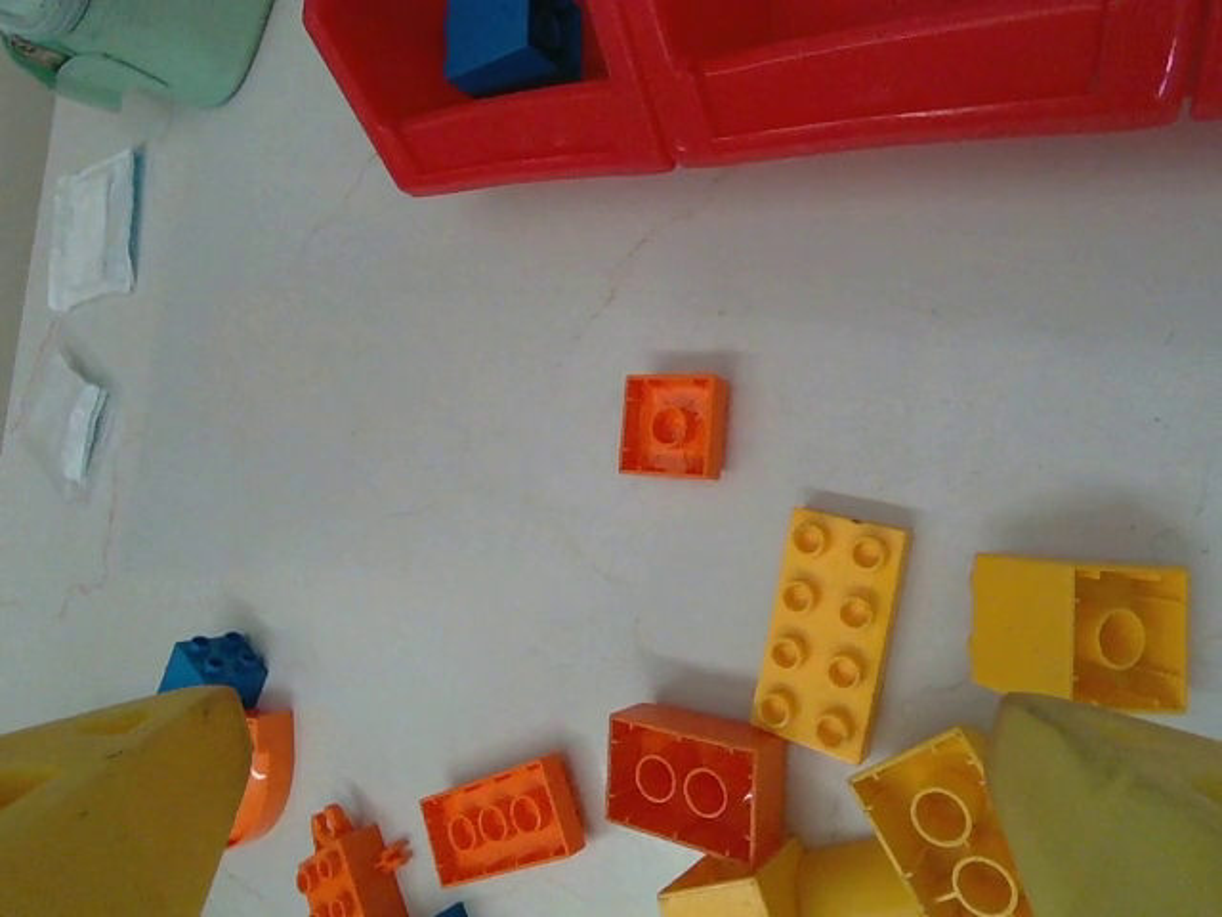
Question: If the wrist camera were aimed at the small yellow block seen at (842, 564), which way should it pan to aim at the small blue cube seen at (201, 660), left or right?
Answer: left

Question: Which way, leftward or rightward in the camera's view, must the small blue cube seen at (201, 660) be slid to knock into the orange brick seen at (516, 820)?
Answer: rightward

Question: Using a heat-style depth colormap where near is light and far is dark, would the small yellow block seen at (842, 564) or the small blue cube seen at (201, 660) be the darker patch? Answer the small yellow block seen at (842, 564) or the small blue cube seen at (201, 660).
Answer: the small blue cube

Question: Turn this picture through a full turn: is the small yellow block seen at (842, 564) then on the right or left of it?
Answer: right

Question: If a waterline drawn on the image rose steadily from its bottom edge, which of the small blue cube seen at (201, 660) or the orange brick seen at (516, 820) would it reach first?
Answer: the orange brick

